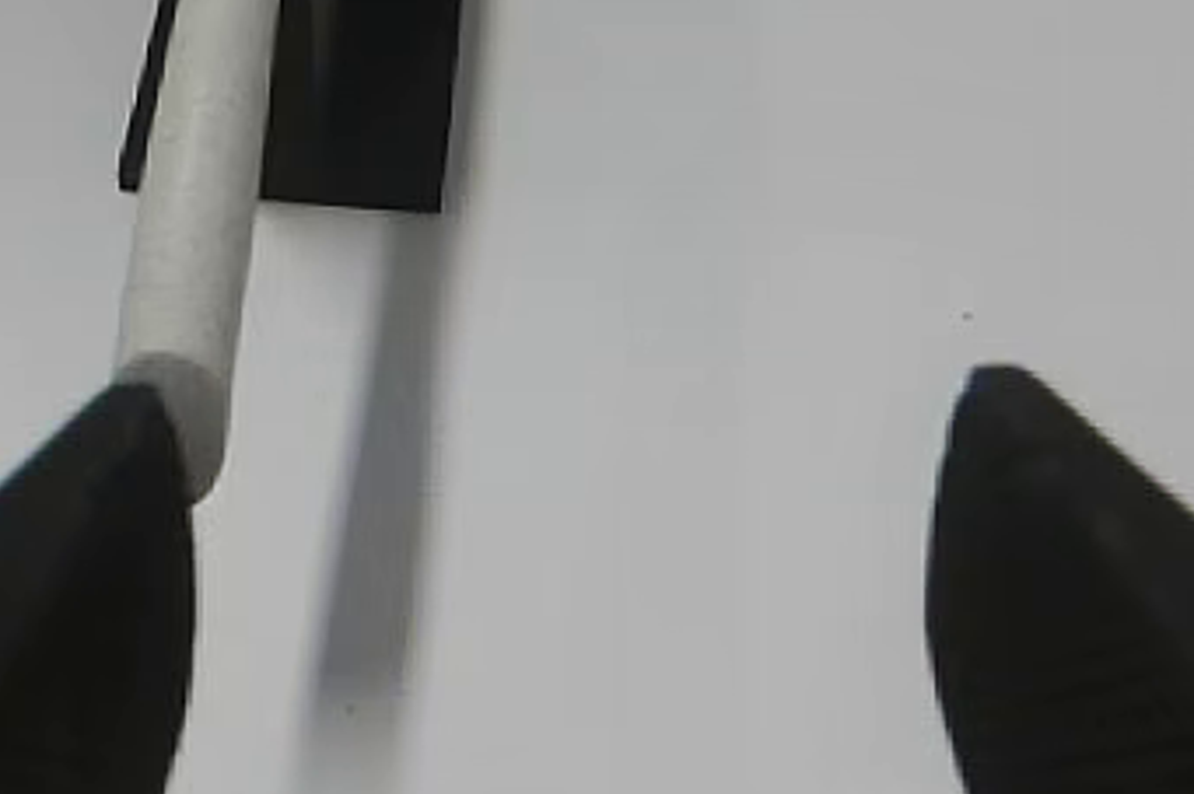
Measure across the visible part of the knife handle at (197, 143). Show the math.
Physical size ≈ 1.7 cm
Edges: (152, 138), (259, 152)
Size in the image = √((259 - 152)² + (152 - 138)²) = 108 px
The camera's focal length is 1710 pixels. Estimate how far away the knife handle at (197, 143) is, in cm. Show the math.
Depth = focal length × physical size / size in the image = 1710 × 1.7 / 108 = 26.9 cm
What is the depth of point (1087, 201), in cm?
43.7
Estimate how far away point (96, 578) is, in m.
0.10
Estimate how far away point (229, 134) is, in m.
0.28
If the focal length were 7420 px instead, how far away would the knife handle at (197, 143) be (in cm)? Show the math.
Depth = focal length × physical size / size in the image = 7420 × 1.7 / 108 = 116.8 cm
